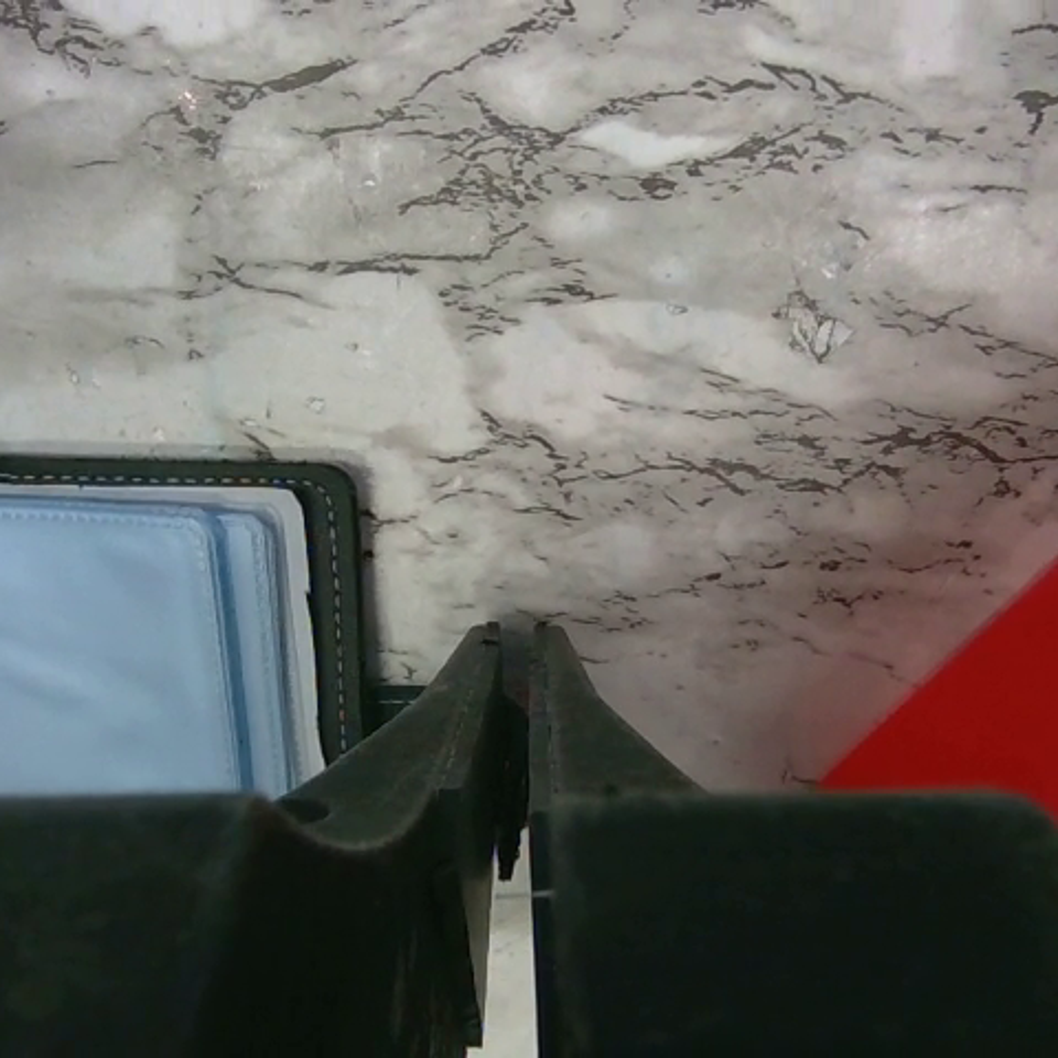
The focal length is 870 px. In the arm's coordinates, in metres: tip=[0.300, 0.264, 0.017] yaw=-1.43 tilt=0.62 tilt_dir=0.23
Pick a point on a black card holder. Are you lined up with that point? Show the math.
Black card holder: at (322, 486)
Spot straight below the gripper: (525, 641)
Offset right in the picture ≈ -0.032 m
Offset up in the picture ≈ 0.029 m
Picture right, in the arm's axes = (cos(yaw), sin(yaw)) = (cos(-1.43), sin(-1.43)) = (0.140, -0.990)
Picture up, in the arm's axes = (-sin(yaw), cos(yaw)) = (0.990, 0.140)
Move = offset right × picture right + offset up × picture up = -0.032 × (0.140, -0.990) + 0.029 × (0.990, 0.140) = (0.024, 0.036) m
New position = tip + move = (0.300, 0.264) + (0.024, 0.036) = (0.324, 0.300) m
Distance to move = √(0.024² + 0.036²) = 0.043 m
Lined up (within 0.02 m)? 0.043 ≥ 0.02, so no
